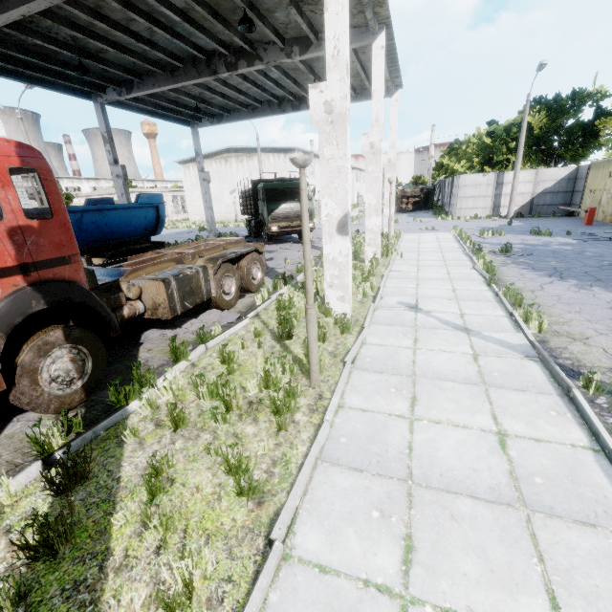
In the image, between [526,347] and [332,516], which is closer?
[332,516]

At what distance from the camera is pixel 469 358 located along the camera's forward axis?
5.34 meters

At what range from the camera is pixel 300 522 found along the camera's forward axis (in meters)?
2.83

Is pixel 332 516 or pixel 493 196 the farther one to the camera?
pixel 493 196

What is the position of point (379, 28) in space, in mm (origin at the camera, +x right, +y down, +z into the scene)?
(2409, -9149, 10078)

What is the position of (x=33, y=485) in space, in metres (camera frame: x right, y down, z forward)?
(-3.02, 1.99, 3.40)

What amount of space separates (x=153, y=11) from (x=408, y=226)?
2050cm

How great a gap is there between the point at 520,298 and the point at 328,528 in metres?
7.05

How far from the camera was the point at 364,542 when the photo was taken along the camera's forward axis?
2.63m

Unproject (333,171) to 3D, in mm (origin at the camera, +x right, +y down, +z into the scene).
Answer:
(569, -2806, 6391)

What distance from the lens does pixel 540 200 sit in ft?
83.6

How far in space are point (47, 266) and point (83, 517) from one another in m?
3.14

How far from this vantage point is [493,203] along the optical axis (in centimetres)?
2662

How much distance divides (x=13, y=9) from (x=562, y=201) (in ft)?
109

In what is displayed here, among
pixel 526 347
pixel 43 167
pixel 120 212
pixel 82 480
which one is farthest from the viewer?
pixel 120 212

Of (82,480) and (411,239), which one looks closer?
(82,480)

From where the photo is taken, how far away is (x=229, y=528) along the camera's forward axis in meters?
2.82

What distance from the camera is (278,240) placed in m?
20.9

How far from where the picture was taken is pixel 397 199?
38719 millimetres

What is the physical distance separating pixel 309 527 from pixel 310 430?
1217mm

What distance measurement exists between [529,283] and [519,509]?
8163mm

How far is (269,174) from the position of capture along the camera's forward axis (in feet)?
121

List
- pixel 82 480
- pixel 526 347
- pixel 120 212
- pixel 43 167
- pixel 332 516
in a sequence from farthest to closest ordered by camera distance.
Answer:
pixel 120 212 → pixel 526 347 → pixel 43 167 → pixel 82 480 → pixel 332 516
